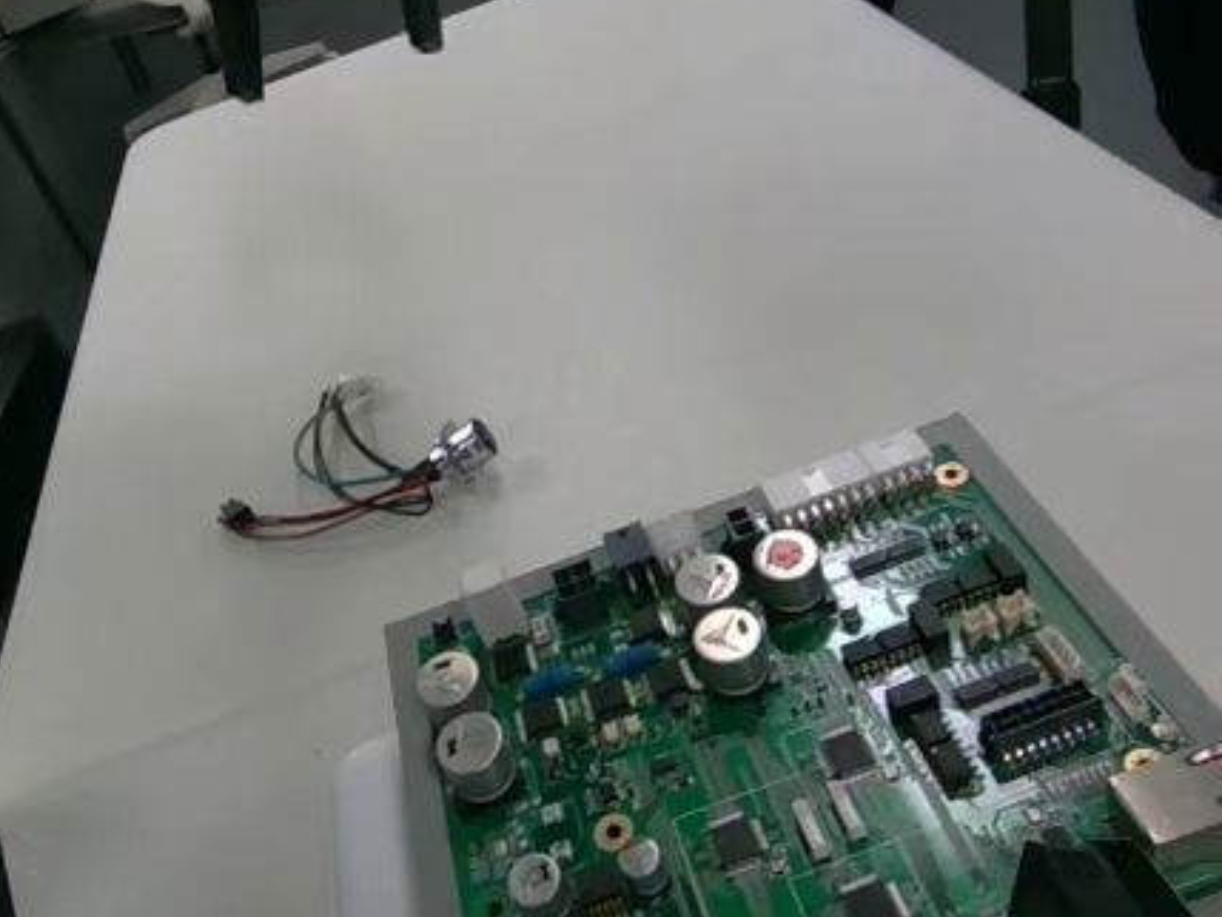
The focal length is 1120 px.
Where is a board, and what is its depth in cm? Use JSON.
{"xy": [779, 901], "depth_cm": 25.1}
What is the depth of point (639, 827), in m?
0.275
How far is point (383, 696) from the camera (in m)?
0.509
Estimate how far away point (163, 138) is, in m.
1.244
